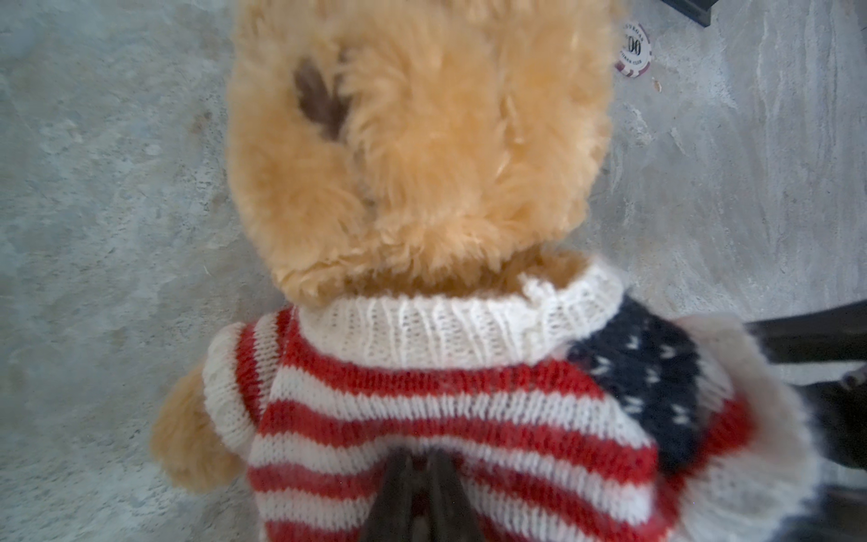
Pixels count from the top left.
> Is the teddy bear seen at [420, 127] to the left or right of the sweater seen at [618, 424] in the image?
left
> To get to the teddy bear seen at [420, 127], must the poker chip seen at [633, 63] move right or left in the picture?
left
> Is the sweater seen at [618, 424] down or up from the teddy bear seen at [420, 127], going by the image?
down
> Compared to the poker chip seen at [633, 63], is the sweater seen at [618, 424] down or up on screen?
down
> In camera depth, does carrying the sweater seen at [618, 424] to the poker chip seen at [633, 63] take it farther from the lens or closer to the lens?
farther
